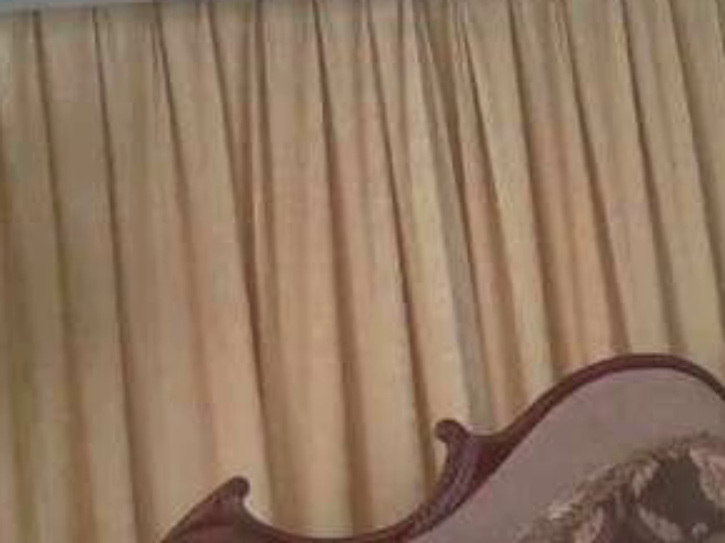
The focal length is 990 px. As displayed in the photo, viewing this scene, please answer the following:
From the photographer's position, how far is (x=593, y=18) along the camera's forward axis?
3.34m

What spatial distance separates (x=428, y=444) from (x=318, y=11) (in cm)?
141.2

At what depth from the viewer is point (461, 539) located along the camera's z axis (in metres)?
2.41

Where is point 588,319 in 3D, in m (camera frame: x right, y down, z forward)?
(0.737, 0.158, 3.191)

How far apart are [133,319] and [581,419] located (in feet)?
4.49

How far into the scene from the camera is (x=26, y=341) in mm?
2951

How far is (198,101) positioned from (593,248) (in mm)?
1346

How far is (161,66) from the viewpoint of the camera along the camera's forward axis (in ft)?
10.25

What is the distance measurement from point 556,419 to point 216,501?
0.90m

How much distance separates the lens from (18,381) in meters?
2.93

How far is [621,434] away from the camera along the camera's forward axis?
2484 millimetres

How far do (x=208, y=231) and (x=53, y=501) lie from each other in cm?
93.6

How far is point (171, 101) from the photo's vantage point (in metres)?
3.12

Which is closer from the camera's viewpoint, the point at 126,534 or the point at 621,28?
the point at 126,534

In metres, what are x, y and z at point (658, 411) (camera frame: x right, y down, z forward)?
(0.769, 0.364, 2.519)

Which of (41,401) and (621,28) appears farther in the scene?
(621,28)

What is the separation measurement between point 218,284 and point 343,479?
0.71 m

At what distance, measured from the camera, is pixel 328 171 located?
3151 millimetres

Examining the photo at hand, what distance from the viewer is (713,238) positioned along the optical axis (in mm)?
3285

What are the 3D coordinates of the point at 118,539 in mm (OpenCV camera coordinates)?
(-729, 803, 2902)
